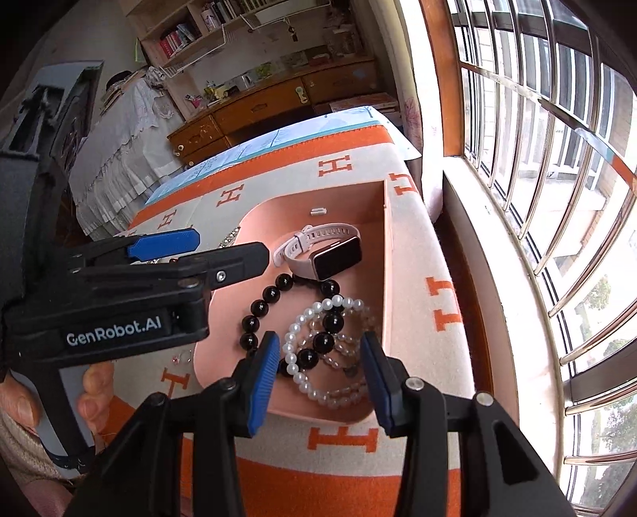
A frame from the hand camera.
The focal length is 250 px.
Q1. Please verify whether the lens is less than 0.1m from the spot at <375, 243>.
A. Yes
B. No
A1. B.

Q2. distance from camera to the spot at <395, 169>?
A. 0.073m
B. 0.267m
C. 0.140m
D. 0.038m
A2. B.

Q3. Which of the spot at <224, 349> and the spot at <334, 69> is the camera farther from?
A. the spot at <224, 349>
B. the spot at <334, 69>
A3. B.

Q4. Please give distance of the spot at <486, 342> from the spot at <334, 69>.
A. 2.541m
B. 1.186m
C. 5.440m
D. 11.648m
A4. B.

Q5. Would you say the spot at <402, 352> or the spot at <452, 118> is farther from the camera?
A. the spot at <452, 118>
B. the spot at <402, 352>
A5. A.

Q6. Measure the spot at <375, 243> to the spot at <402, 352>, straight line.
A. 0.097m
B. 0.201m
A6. A.

